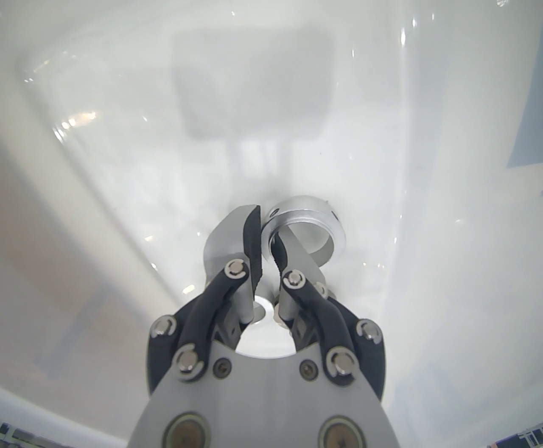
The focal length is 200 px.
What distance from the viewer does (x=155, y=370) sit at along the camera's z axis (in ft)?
0.200

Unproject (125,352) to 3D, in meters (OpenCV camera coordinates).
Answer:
(-0.118, 0.105, 0.163)

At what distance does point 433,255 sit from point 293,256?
105 mm

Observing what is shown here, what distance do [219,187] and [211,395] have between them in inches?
3.62

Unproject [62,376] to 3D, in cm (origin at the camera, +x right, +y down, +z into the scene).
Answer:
(-12.9, 9.5, 11.5)

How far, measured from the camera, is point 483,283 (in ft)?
0.491

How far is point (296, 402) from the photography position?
51mm

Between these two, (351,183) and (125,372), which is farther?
(125,372)

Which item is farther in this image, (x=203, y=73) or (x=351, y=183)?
(x=351, y=183)

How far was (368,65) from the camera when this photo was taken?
0.080m

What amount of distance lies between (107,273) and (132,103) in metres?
0.133

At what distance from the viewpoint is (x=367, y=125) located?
0.307 feet

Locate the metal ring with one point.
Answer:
(309,229)

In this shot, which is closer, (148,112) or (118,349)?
(148,112)

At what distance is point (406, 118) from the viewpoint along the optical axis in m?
0.091

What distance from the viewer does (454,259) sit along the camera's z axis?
136 millimetres

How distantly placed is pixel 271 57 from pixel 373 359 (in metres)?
0.118

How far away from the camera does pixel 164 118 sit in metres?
0.095
